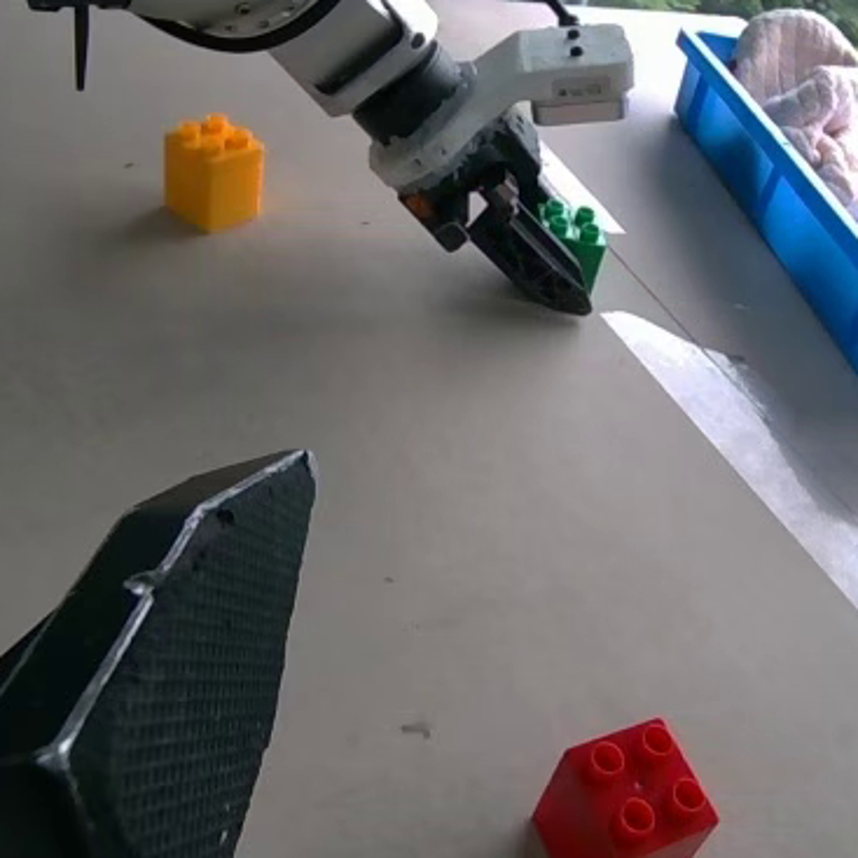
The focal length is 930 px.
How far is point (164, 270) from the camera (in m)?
0.380
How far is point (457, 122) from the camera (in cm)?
37.2
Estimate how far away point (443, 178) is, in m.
0.385
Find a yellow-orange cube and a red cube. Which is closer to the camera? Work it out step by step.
Yellow-orange cube: at (213, 157), depth ≈ 39.1 cm
Red cube: at (625, 817), depth ≈ 21.9 cm
Compare the depths: 21.9 < 39.1
Closer to the camera: red cube
